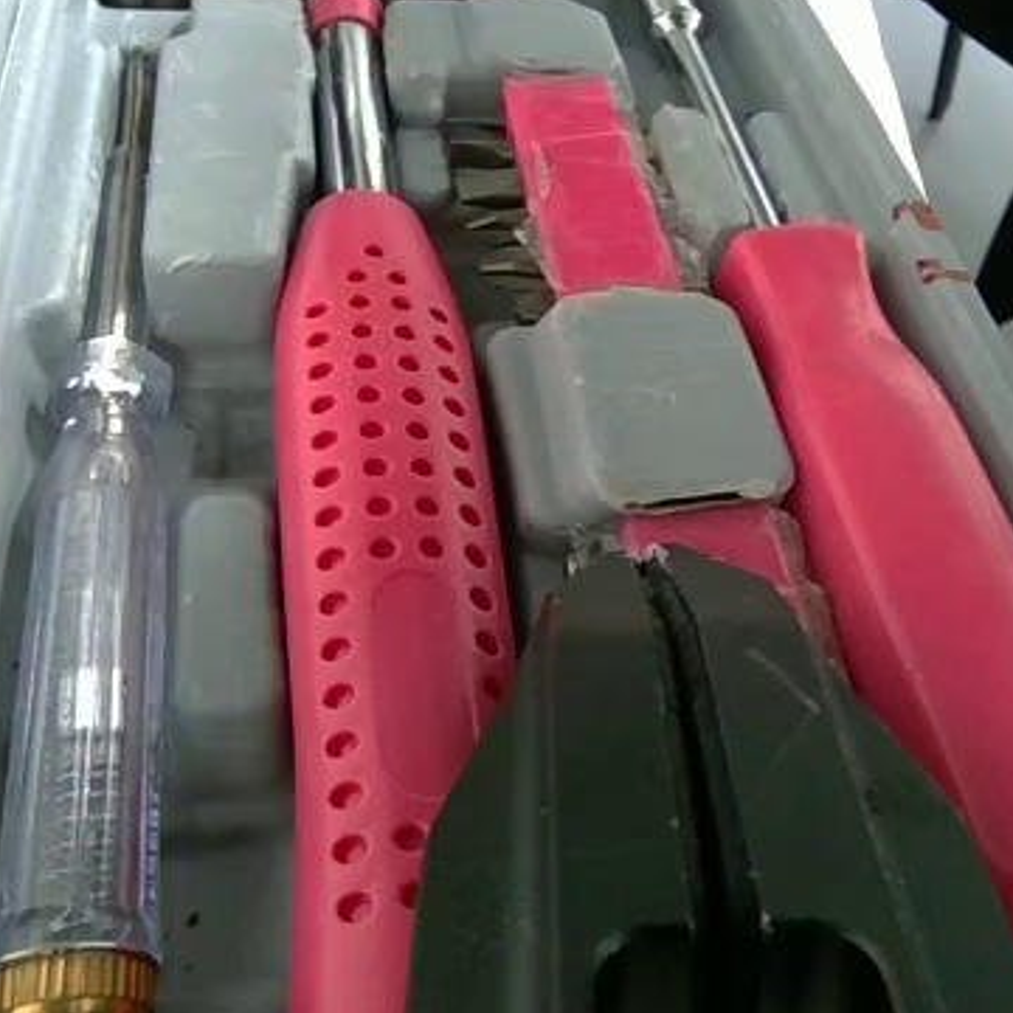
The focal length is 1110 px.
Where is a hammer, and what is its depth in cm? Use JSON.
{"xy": [375, 448], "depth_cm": 10.4}
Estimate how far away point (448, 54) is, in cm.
14.9
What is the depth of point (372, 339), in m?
0.113
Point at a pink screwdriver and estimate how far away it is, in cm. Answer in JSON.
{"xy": [924, 564], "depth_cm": 10.0}
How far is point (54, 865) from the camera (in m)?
0.079
